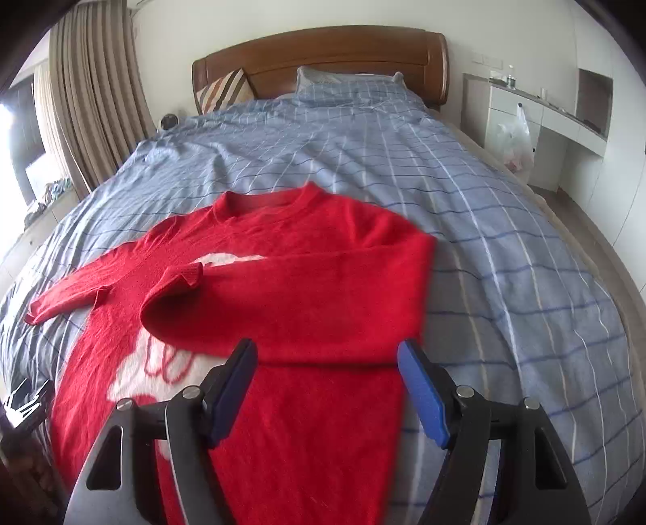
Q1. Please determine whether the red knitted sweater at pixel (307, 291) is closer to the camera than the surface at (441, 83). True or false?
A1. true

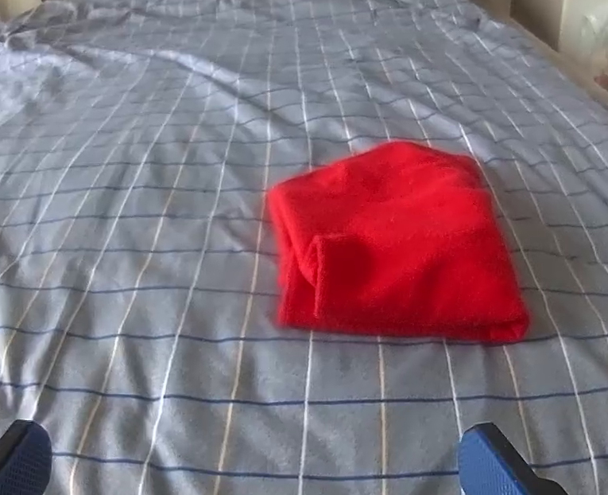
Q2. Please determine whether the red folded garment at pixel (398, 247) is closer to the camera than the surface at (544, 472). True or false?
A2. false

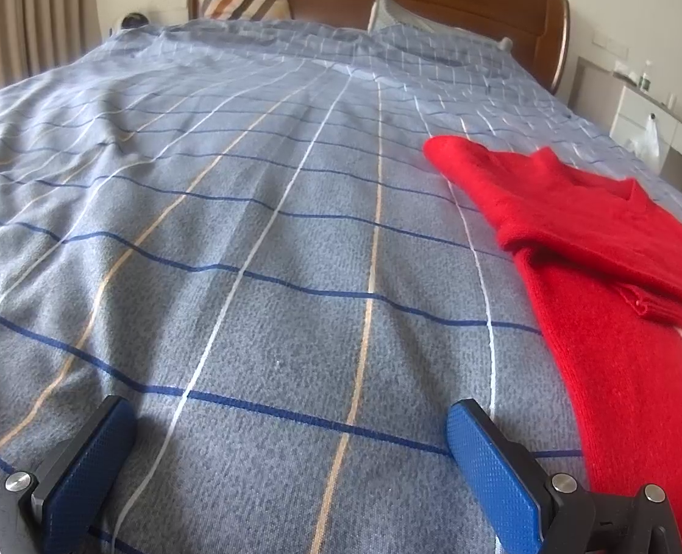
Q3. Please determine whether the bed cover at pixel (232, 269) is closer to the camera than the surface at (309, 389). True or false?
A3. false

